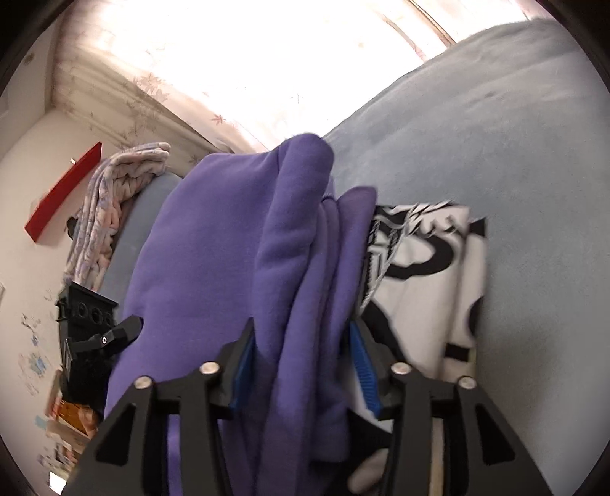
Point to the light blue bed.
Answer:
(515,134)

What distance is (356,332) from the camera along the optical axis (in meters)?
0.107

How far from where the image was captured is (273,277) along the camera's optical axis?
4.77 inches

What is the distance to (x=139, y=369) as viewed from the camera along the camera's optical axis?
0.130 meters

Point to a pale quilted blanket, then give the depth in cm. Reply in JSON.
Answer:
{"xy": [111, 202], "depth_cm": 54.4}

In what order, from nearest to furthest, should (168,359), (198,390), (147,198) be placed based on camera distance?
(198,390)
(168,359)
(147,198)

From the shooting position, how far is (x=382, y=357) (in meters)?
0.086

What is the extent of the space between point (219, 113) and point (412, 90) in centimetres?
81.1

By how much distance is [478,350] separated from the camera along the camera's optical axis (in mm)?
149

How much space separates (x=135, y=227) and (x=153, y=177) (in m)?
0.207

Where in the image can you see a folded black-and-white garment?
(431, 267)

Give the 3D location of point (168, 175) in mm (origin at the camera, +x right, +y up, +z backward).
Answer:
(-500, 318, -704)

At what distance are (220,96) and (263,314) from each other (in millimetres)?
1069

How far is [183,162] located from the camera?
1060 millimetres

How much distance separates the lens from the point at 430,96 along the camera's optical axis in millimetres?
387

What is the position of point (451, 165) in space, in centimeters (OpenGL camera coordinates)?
(21.0, 13.9, -26.5)

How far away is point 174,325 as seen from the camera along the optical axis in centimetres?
14.0

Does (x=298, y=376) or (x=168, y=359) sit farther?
(x=168, y=359)

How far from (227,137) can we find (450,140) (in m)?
0.972

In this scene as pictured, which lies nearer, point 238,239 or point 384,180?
point 238,239
